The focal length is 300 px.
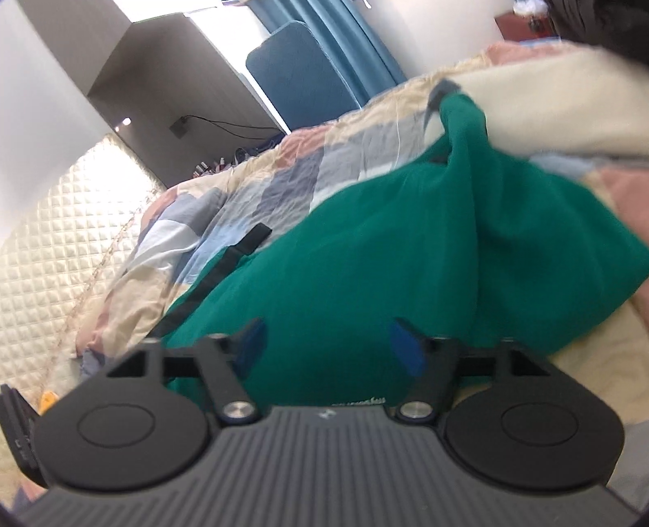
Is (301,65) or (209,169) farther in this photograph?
(209,169)

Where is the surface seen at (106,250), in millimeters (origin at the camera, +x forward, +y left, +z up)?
(927, 828, 44)

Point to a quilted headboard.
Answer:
[47, 251]

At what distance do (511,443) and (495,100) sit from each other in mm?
410

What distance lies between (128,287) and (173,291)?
11.4cm

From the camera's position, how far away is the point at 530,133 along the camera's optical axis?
0.253m

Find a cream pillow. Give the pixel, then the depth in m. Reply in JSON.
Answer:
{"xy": [548, 109], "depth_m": 0.240}

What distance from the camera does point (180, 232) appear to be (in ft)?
2.297

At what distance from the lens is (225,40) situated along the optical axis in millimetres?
1201

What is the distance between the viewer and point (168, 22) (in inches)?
35.60

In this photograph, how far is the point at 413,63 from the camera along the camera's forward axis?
1.821m

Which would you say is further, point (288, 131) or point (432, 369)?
point (288, 131)

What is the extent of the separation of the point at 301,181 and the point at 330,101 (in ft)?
2.789

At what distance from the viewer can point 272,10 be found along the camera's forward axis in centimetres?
158.0

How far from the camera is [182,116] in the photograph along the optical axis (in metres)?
1.424

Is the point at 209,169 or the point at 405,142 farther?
the point at 209,169

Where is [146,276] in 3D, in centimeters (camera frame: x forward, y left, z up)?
(61.2, 41.3, -3.2)

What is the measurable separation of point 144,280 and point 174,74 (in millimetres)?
1248

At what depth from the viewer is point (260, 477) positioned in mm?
40
